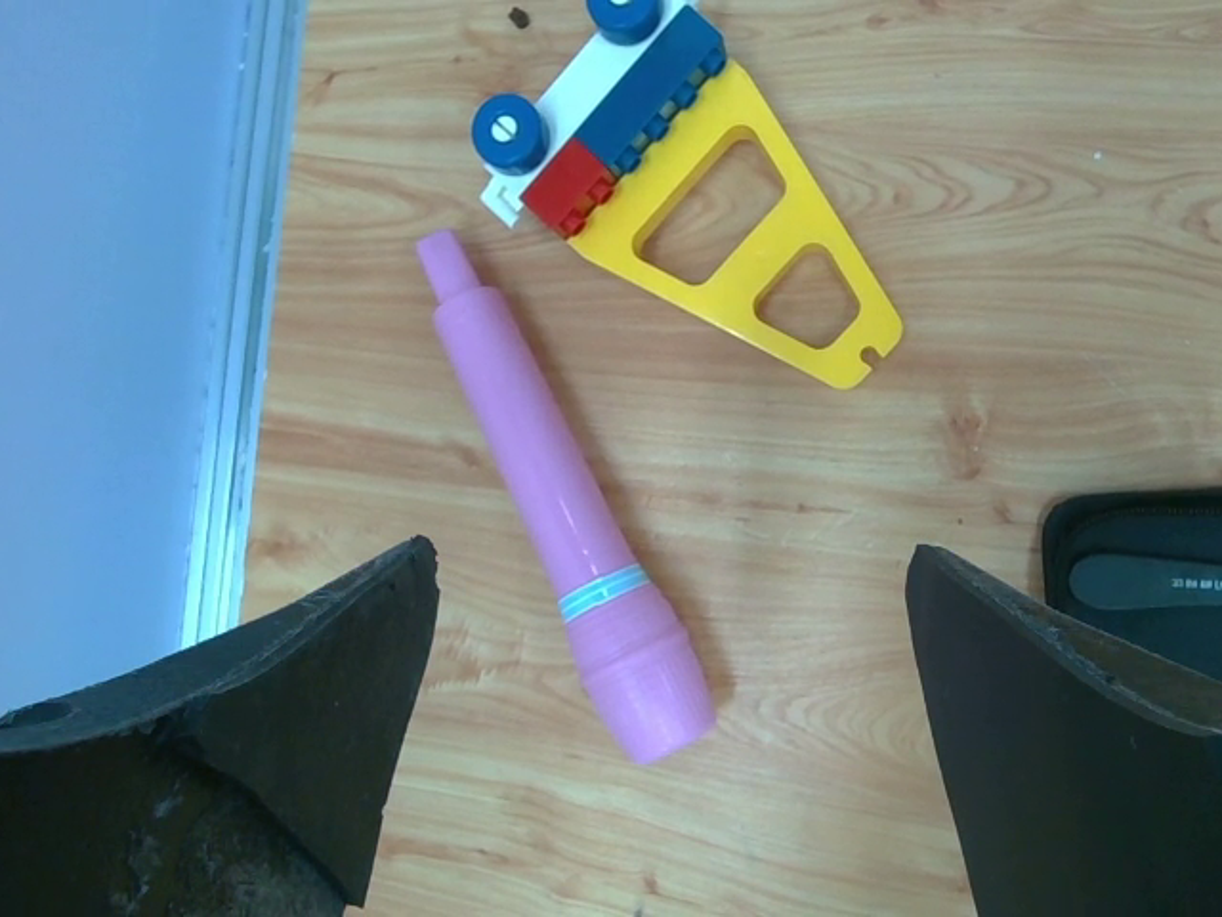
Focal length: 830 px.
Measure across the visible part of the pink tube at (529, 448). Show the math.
Actual size ≈ 23.2 cm
Opposite edges: (425, 239), (680, 748)
Apparent size = √((680 - 425)² + (748 - 239)²) = 569 px
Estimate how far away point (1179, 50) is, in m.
0.304
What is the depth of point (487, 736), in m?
0.361
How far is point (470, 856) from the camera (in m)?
0.361
